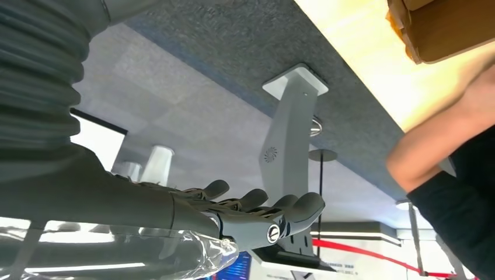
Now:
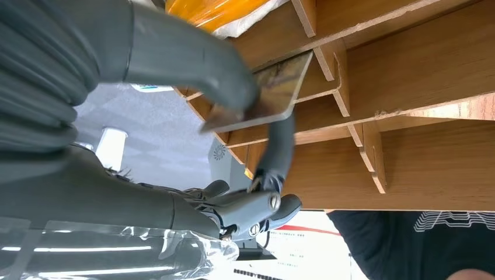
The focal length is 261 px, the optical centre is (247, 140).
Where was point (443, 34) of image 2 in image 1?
out of view
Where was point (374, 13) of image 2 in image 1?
out of view
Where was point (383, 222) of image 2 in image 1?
[486, 198]
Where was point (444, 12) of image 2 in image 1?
out of view
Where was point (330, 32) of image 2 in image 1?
out of view
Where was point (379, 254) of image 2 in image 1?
[488, 237]
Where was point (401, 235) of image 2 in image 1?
out of view
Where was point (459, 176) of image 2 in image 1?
out of view
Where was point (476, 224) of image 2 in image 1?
out of view
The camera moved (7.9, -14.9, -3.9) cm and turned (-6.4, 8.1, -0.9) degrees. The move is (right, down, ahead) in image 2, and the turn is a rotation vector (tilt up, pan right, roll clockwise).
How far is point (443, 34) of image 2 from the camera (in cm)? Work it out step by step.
Match in image 1: out of view, so can't triangulate
Depth by eye ≈ 13.2 cm
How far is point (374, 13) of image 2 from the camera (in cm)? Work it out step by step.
Match in image 1: out of view, so can't triangulate
Depth by eye ≈ 10.7 cm
